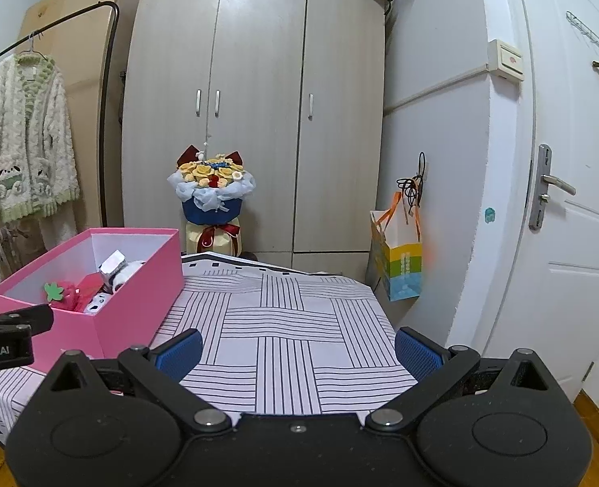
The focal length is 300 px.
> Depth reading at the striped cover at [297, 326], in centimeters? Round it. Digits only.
45
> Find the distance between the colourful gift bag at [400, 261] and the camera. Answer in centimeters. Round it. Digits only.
83
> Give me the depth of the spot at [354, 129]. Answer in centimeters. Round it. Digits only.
115
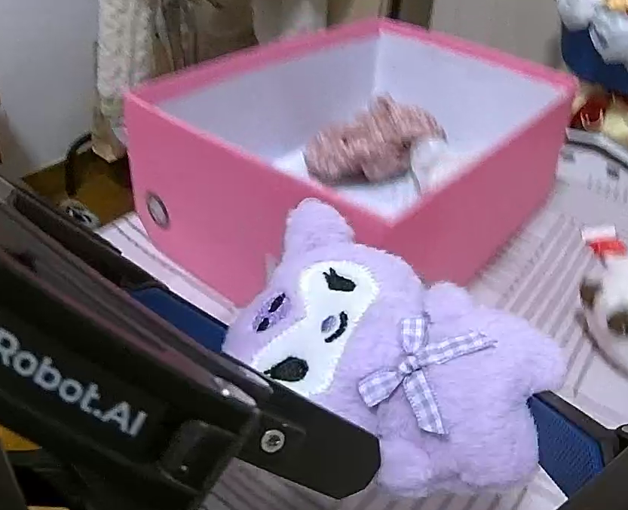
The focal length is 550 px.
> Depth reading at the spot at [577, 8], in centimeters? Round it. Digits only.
68
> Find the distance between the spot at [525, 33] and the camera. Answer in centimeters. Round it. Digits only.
100
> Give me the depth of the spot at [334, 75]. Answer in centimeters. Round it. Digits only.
49
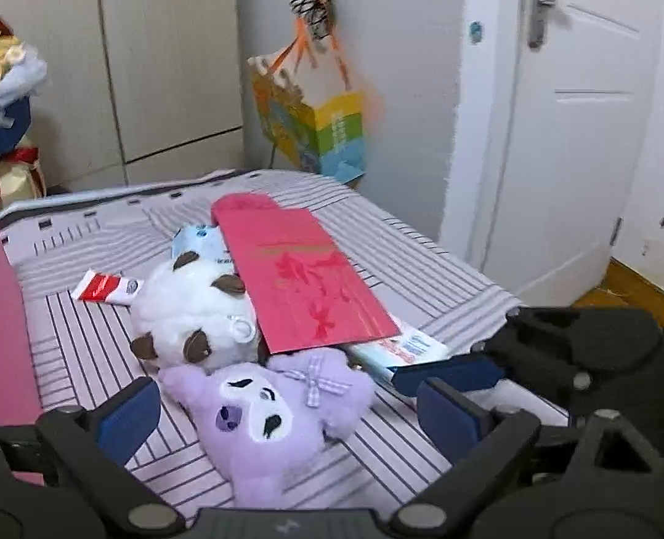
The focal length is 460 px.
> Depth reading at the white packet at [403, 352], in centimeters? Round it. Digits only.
29
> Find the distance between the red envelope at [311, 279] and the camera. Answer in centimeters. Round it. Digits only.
33
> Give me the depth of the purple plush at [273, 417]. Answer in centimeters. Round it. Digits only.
22
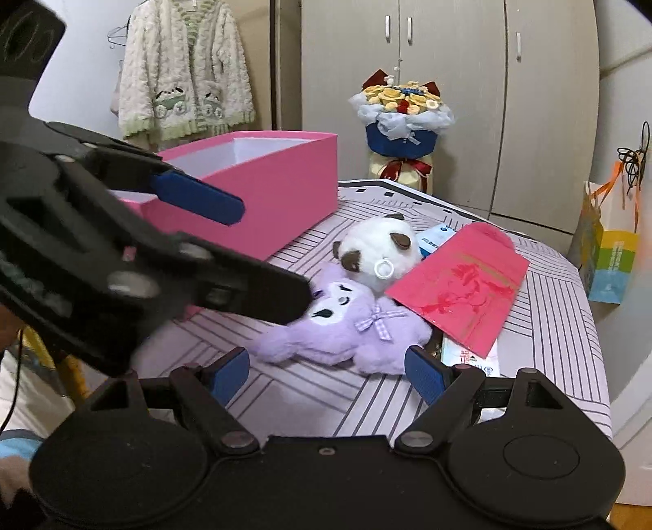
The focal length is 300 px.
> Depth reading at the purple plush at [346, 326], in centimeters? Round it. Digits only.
20
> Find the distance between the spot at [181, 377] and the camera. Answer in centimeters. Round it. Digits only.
8
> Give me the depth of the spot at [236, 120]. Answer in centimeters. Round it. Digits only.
105
